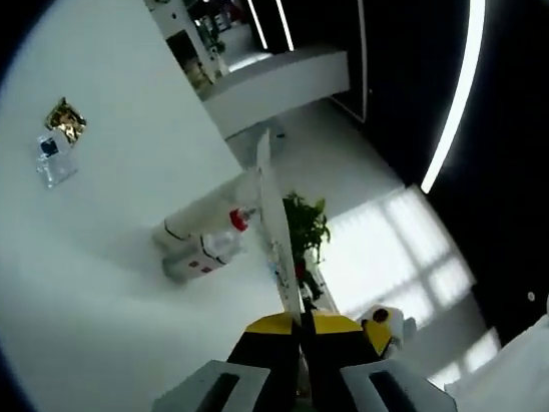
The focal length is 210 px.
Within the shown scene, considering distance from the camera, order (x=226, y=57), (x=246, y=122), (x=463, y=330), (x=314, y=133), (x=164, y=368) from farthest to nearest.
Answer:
(x=226, y=57), (x=314, y=133), (x=246, y=122), (x=463, y=330), (x=164, y=368)

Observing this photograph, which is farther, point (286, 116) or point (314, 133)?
point (286, 116)

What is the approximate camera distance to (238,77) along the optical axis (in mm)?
2451

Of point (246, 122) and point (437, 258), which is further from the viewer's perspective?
point (246, 122)

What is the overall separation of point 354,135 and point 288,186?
4.610 ft

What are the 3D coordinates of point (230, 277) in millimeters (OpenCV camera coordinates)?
(-109, 171, 490)

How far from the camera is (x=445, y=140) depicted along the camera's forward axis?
1.535 meters

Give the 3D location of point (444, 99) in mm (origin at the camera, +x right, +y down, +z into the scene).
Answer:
(1927, -1318, 1657)

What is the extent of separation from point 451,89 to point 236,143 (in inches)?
129.08

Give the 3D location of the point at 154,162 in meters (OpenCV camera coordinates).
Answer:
(-0.239, -0.088, 0.368)

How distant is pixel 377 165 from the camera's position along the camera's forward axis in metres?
2.781

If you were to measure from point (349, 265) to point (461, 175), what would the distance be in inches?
75.04

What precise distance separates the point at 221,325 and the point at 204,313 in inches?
1.93

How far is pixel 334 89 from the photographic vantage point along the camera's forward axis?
2751 millimetres

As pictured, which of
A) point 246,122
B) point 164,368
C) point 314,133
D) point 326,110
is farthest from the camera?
point 326,110

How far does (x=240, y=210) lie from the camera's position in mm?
316

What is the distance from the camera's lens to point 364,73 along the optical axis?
239.7 centimetres

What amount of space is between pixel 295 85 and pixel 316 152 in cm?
106.4

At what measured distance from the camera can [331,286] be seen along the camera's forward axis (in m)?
2.212

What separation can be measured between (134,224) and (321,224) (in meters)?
1.021

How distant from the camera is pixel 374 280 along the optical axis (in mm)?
2105

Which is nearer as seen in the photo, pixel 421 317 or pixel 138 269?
pixel 138 269

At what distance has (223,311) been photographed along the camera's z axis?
372 mm
